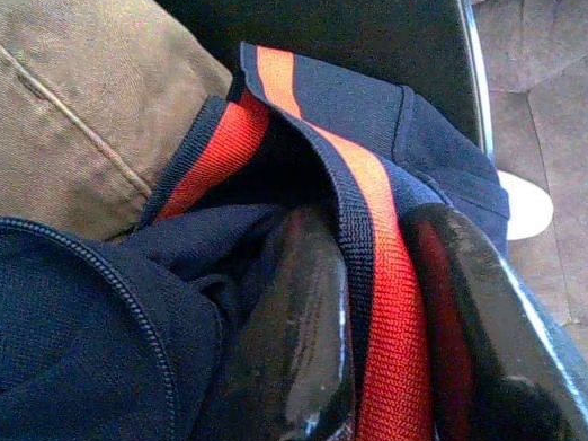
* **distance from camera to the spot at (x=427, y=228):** 82 millimetres.
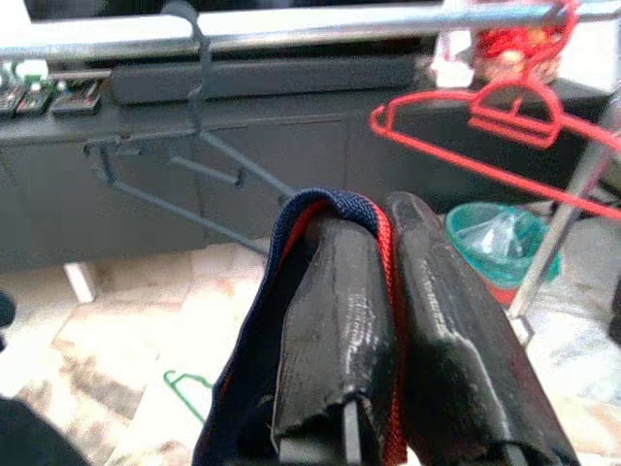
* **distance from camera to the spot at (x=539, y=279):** 670 millimetres.
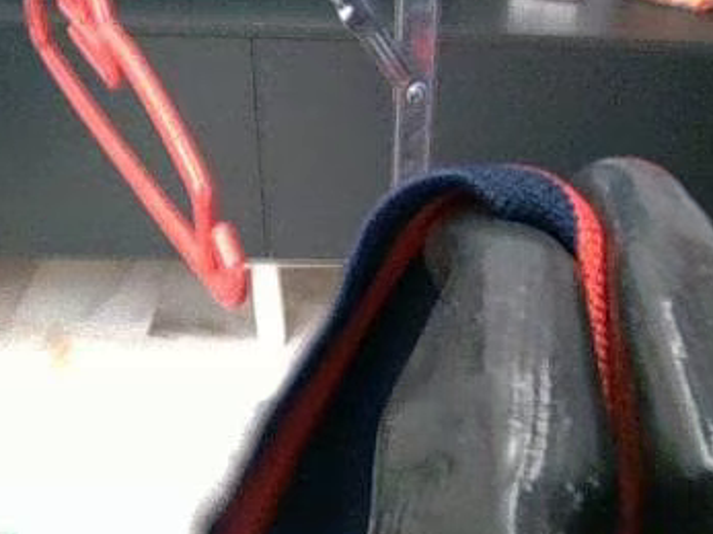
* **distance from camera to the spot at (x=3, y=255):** 1130 millimetres.
